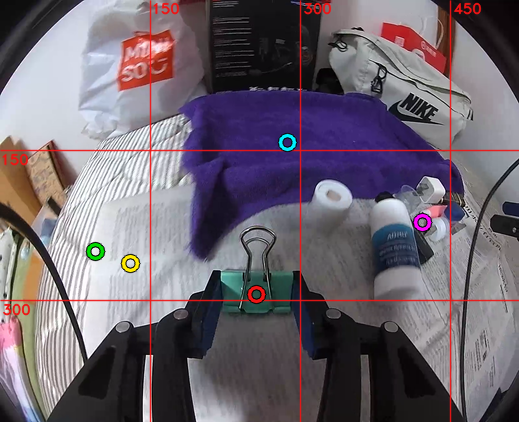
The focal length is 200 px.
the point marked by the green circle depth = 0.132 m
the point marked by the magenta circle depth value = 0.160 m
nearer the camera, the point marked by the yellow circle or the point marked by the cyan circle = the point marked by the yellow circle
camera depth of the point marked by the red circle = 0.110 m
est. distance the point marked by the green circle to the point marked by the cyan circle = 0.233 m
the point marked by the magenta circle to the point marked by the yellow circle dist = 0.280 m
